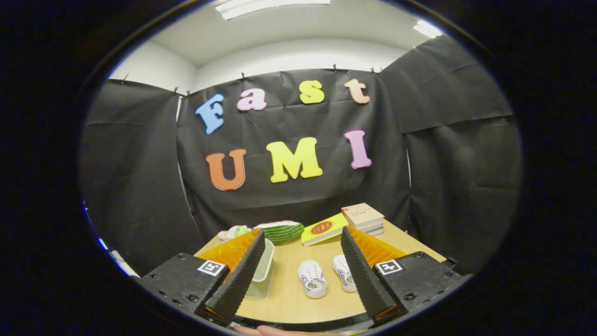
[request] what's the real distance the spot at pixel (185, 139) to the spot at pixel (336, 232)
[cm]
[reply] 134.1 centimetres.
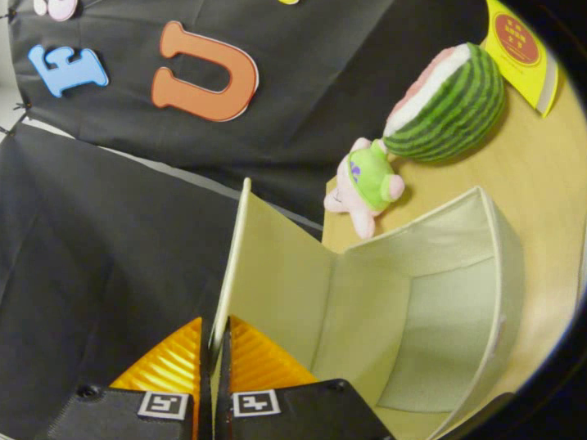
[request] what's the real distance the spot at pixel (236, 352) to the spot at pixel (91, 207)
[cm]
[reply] 93.7 centimetres.
